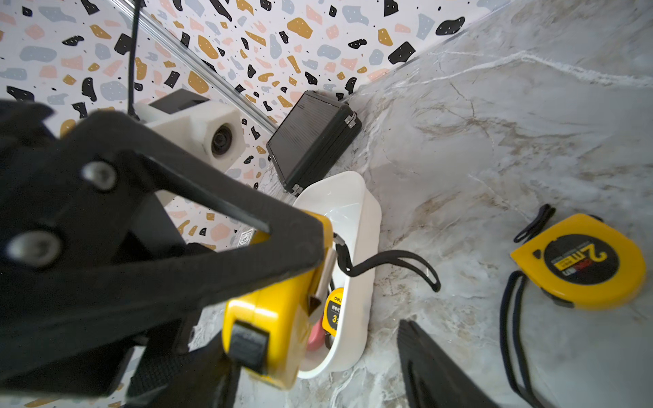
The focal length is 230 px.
Identify whether the tape measure near column 334, row 301 is left or right of the gripper in the image.
Right.
How far forward of the tool tip is the black case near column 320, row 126, along the tool axis? Use inches.
16.9 inches.
how far left or right do the fingers have to go to be in line with the black case
Use inches.
0.2 inches to the left.
